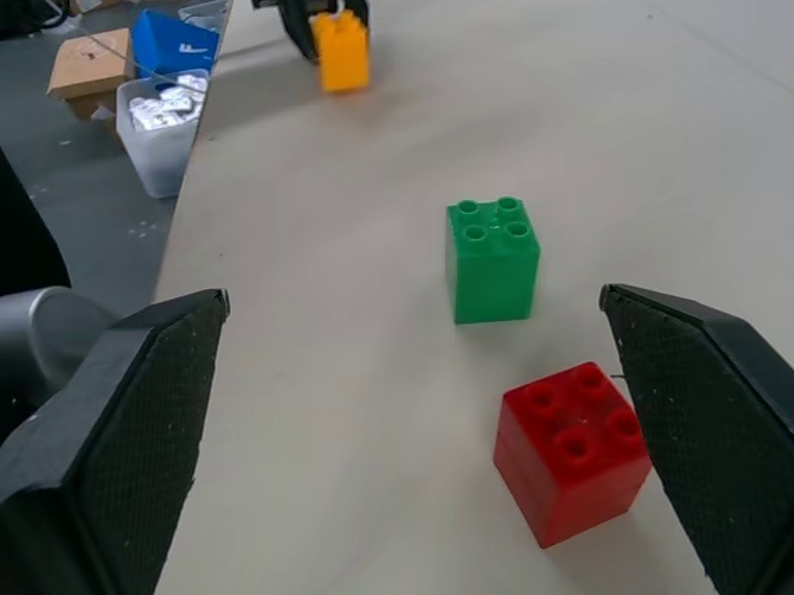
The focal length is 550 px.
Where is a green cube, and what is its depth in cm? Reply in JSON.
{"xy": [494, 257], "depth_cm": 20.1}
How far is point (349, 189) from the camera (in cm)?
30.1
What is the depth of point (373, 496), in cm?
17.0
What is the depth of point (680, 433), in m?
0.078
